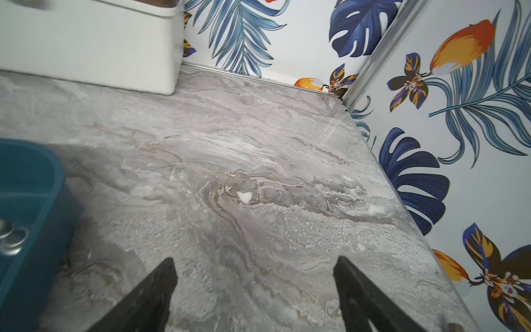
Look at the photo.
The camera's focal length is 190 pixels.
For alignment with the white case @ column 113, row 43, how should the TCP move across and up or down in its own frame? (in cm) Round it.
21 cm left, 11 cm up.
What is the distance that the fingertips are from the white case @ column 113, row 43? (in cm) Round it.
About 34 cm.
